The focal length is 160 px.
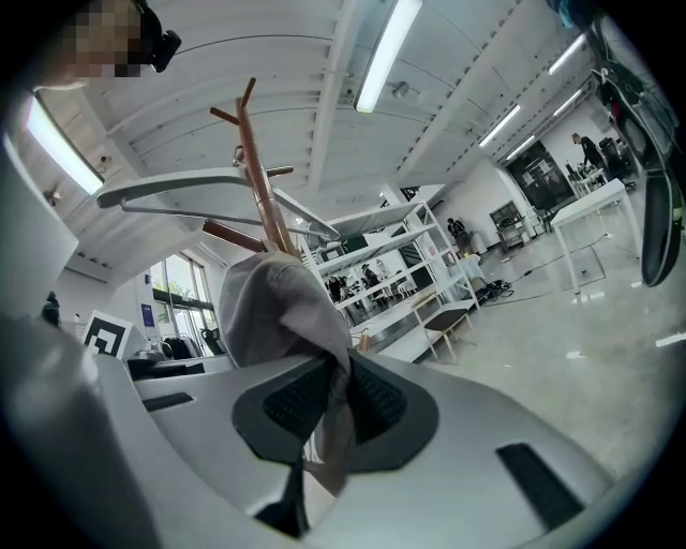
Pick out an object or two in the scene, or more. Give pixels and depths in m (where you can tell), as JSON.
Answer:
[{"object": "cap", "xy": [281, 311]}, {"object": "rack", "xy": [263, 183], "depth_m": 0.234}]

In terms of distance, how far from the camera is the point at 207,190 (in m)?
1.58

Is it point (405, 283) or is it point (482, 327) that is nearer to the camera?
point (482, 327)

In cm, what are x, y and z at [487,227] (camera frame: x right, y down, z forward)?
(439.8, -129.9, 392.7)

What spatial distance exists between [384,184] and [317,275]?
2431mm

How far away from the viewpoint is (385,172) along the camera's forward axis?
295.0 cm

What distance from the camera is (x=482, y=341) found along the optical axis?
4.274ft

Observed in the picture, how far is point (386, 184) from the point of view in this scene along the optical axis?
9.356 ft

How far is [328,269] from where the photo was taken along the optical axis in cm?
177.3

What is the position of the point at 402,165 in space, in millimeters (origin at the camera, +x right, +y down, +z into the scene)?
(1200, -2131, 2866)

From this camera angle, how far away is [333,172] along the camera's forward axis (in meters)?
2.42

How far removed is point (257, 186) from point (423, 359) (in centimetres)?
212.8

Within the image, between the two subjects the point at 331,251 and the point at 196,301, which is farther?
the point at 196,301

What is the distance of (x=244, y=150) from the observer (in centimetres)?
25.0

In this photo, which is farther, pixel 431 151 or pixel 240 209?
pixel 431 151

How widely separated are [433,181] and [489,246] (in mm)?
2848

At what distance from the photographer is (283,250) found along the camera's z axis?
21.0cm

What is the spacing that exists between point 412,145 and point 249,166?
3310 mm
